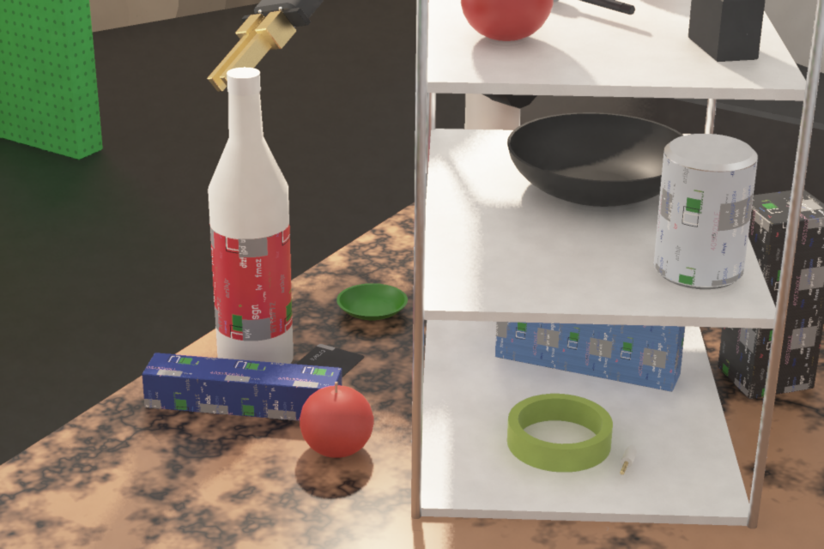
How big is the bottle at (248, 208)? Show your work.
Physical size ≈ 28.9 cm
Endpoints: (244, 67), (254, 360)
Size in pixels = √((254 - 244)² + (360 - 67)²) = 293 px
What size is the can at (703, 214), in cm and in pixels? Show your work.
Physical size ≈ 12.6 cm
Endpoints: (695, 288), (713, 134)
Size in pixels = √((713 - 695)² + (288 - 134)²) = 155 px
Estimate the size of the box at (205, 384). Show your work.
Physical size ≈ 16.1 cm
Endpoints: (143, 379), (311, 393)
Size in pixels = √((311 - 143)² + (393 - 379)²) = 169 px
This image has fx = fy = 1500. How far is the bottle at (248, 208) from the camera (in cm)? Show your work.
Distance from the camera = focal length × physical size / size in pixels = 1500 × 28.9 / 293 = 148.0 cm
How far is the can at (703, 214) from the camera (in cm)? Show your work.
Distance from the camera = focal length × physical size / size in pixels = 1500 × 12.6 / 155 = 121.9 cm
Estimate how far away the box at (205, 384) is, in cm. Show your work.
Distance from the camera = focal length × physical size / size in pixels = 1500 × 16.1 / 169 = 142.9 cm
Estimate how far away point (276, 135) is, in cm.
396.4
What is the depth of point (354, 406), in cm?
132.3
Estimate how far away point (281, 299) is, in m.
1.45
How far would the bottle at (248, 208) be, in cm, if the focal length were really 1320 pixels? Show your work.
Distance from the camera = focal length × physical size / size in pixels = 1320 × 28.9 / 293 = 130.2 cm
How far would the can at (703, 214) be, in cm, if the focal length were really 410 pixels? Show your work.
Distance from the camera = focal length × physical size / size in pixels = 410 × 12.6 / 155 = 33.3 cm
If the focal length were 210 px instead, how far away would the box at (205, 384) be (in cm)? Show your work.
Distance from the camera = focal length × physical size / size in pixels = 210 × 16.1 / 169 = 20.0 cm
